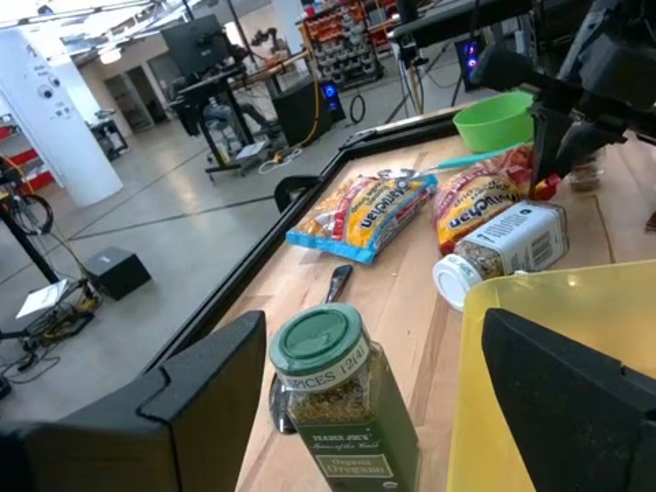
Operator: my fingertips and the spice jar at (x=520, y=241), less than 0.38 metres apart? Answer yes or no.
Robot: Yes
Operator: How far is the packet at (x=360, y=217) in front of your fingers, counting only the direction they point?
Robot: Roughly 13.7 inches.
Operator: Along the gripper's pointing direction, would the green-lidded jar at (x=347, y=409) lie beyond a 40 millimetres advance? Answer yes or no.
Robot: Yes
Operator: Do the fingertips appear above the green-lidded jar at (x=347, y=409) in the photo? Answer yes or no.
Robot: Yes.
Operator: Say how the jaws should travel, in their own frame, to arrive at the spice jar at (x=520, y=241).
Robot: Right: 4.9 inches, down: 1.9 inches and forward: 8.2 inches.
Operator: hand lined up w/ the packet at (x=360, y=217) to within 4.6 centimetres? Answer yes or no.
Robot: No
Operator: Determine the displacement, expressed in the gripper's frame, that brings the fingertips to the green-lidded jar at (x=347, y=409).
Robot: Left: 0.2 inches, down: 3.1 inches and forward: 2.6 inches.
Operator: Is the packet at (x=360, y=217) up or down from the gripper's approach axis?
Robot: Down.
